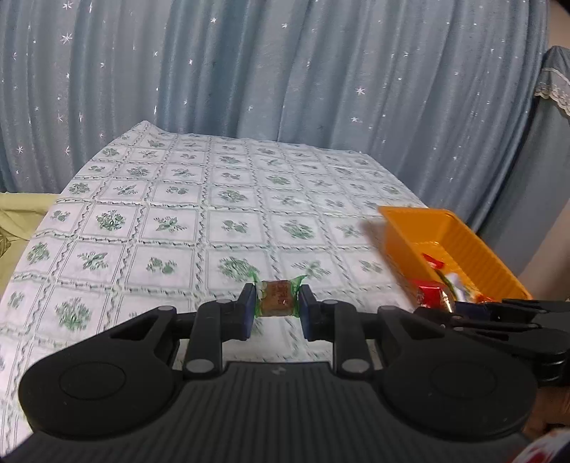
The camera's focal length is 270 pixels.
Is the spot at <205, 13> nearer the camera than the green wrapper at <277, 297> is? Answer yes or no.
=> No.
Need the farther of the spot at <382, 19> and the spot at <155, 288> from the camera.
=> The spot at <382, 19>.
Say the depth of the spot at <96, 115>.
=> 65.0 cm.
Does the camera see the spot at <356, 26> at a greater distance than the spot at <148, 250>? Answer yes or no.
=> Yes.
